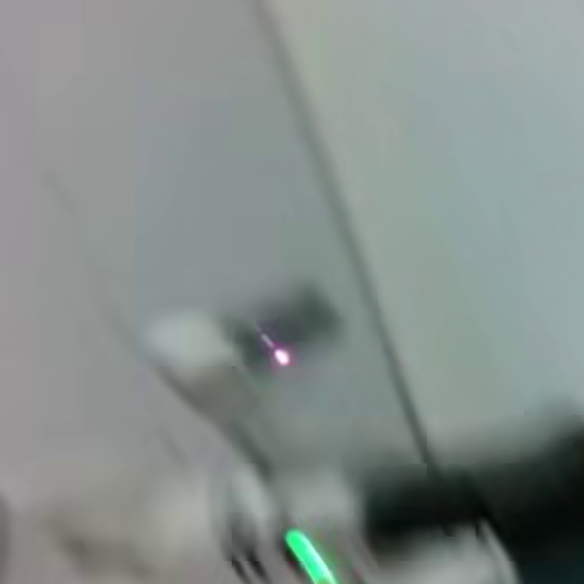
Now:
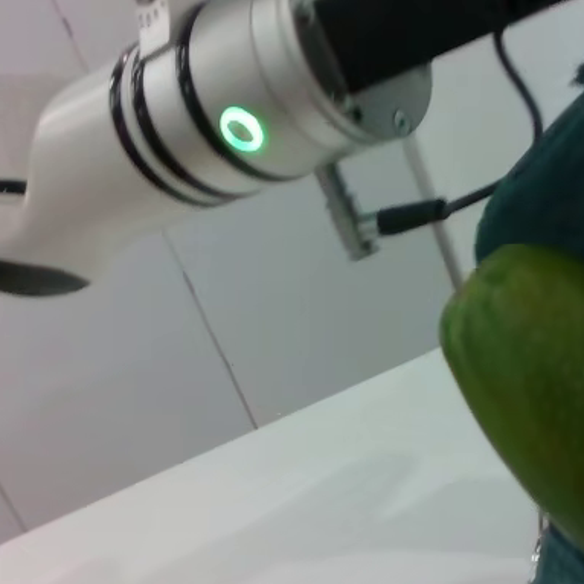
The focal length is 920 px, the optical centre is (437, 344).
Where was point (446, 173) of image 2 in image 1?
[408, 347]
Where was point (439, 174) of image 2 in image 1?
[403, 347]
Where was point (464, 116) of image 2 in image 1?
[428, 312]
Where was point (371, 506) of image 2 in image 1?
out of view
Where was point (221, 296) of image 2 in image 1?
[198, 451]
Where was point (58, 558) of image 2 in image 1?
out of view
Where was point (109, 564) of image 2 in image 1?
out of view
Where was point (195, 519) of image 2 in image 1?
out of view
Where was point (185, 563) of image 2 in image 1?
out of view
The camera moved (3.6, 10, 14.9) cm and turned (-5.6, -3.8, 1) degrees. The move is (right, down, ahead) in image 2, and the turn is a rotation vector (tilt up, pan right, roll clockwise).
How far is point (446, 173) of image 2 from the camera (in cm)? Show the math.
In image 1: (408, 347)
Lens distortion: small
Without the rotation = (408, 347) rotated by (5.6, 3.8, -1) degrees = (468, 257)
Shift in y = 257 - 173 = 84 px
Pixels from centre = 257 - 344 = -87 px
Depth = (focal length * move down - pixels from centre * move ahead) / shift = (920 * 10 - (-87) * 14.9) / 84 = (9200 - (-1296.3)) / 84 = 10496.3 / 84 = 125.0 cm
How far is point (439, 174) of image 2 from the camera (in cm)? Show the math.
In image 1: (403, 347)
Lens distortion: small
Without the rotation = (403, 347) rotated by (5.6, 3.8, -1) degrees = (463, 257)
Shift in y = 257 - 174 = 83 px
Pixels from centre = 257 - 344 = -87 px
Depth = (focal length * move down - pixels from centre * move ahead) / shift = (920 * 10 - (-87) * 14.9) / 83 = (9200 - (-1296.3)) / 83 = 10496.3 / 83 = 126.5 cm
